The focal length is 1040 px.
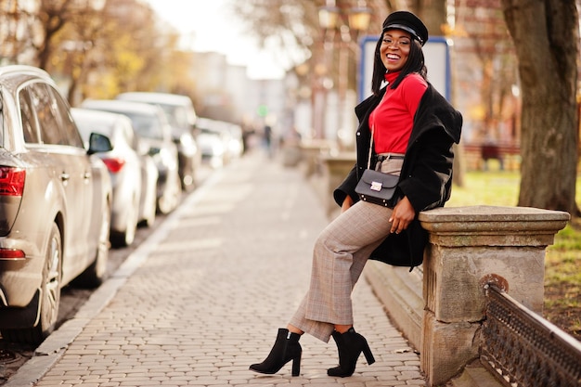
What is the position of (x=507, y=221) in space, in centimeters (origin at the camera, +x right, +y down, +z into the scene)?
(107, 14, 512)

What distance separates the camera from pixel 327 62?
3909 centimetres

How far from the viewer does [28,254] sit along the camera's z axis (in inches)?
240

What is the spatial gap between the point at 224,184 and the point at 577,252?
17.2m

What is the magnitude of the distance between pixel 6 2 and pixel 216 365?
1803 cm

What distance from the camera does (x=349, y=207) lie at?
18.7ft

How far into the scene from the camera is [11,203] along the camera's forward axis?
5.93 meters

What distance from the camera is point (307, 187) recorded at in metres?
26.1

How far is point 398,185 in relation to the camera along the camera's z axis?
5.24m

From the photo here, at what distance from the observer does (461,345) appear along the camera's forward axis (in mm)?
5340

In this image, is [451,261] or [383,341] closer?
[451,261]

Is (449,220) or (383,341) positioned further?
(383,341)

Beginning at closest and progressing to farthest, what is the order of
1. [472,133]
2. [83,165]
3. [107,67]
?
[83,165] < [107,67] < [472,133]

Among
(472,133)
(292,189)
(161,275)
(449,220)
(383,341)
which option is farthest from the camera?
(472,133)

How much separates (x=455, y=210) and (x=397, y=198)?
0.30 m

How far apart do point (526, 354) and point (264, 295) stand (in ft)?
15.0

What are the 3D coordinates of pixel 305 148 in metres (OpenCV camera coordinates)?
(0.45, -1.33, 30.17)

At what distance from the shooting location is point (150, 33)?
5109cm

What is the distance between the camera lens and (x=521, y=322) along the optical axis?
4664 millimetres

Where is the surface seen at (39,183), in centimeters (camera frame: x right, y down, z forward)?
(-154, -6, 634)

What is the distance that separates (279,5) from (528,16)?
121 ft

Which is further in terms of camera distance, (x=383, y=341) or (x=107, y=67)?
(x=107, y=67)

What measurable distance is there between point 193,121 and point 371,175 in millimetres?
18490
